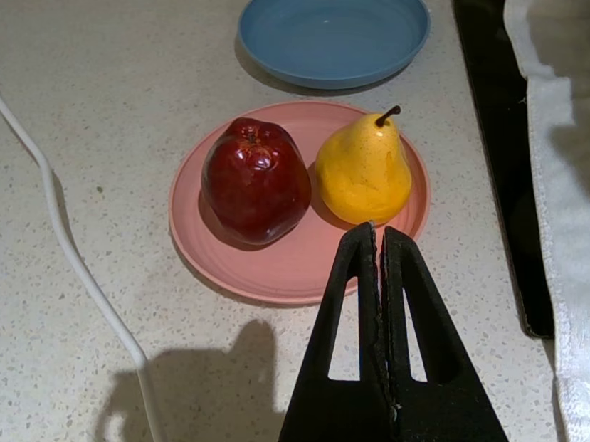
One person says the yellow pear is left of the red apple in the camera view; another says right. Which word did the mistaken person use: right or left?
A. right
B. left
B. left
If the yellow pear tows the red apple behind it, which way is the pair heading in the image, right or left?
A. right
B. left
A. right
